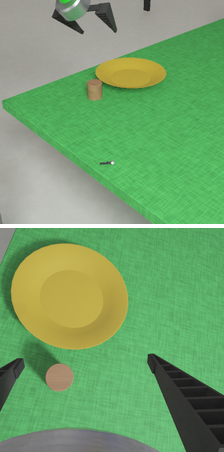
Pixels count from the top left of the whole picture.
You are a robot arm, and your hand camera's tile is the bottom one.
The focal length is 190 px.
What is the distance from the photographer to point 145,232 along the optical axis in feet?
1.61

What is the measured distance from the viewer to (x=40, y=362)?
336 mm

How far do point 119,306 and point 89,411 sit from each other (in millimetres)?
211

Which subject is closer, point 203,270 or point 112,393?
point 112,393

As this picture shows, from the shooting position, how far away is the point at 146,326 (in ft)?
1.38

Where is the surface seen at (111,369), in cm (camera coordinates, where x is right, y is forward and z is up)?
(-0.2, 37.2, -5.8)

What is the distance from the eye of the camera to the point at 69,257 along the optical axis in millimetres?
393

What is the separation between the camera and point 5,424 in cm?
29.6

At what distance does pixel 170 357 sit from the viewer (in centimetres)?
41.8

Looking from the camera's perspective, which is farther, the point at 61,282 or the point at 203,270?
the point at 203,270

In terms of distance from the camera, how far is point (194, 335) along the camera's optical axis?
452 millimetres

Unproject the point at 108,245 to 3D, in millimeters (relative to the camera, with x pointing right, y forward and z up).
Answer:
(-8, 447, 222)

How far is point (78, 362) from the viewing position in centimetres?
35.6

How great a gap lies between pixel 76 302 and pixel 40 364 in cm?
14.3

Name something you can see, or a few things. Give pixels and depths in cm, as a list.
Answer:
- plate (69, 296): 38.0 cm
- cylinder (59, 377): 29.3 cm

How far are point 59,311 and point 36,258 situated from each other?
115 millimetres

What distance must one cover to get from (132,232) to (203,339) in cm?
31.3

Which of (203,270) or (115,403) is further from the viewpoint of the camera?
(203,270)
